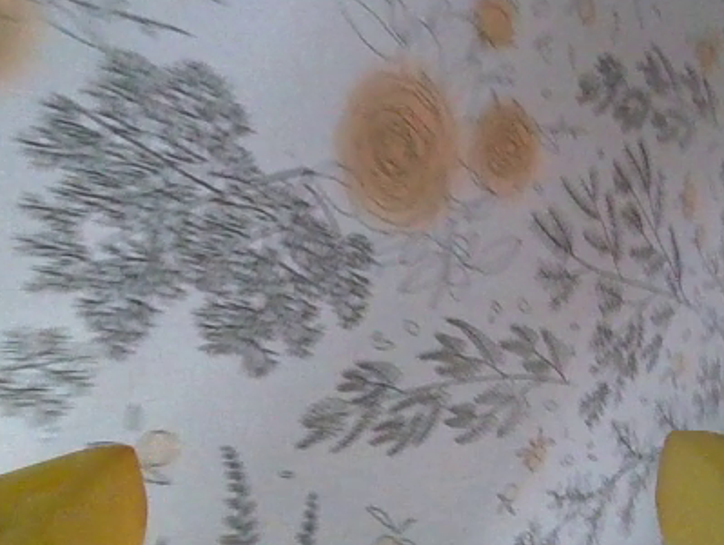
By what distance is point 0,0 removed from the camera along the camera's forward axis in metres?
0.12

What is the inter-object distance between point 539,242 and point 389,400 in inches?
2.91

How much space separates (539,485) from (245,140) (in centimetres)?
15.1

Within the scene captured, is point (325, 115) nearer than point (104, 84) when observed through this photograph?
No

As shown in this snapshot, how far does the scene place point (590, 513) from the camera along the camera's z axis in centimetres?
25.4

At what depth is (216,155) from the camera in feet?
0.49

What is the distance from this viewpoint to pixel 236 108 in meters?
0.15

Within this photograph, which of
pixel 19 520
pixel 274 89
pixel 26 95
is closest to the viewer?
pixel 19 520

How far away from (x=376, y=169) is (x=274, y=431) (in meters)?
0.07

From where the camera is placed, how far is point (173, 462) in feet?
0.49

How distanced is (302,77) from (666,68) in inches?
6.82

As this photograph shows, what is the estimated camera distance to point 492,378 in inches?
8.38

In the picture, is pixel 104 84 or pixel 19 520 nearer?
pixel 19 520

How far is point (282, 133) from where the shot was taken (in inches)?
6.25

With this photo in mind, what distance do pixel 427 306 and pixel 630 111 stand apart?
12.1cm

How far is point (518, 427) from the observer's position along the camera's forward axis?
0.730ft

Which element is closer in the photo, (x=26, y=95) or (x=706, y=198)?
(x=26, y=95)

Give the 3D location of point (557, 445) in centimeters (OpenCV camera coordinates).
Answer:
(6.5, 5.7, 23.7)

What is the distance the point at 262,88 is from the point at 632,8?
0.16 metres

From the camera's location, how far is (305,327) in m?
0.17

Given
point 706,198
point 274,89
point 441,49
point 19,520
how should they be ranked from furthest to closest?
point 706,198 > point 441,49 > point 274,89 > point 19,520

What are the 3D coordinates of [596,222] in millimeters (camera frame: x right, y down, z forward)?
(81, -17, 242)

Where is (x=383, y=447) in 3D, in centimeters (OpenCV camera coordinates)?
(0.6, 4.5, 18.7)
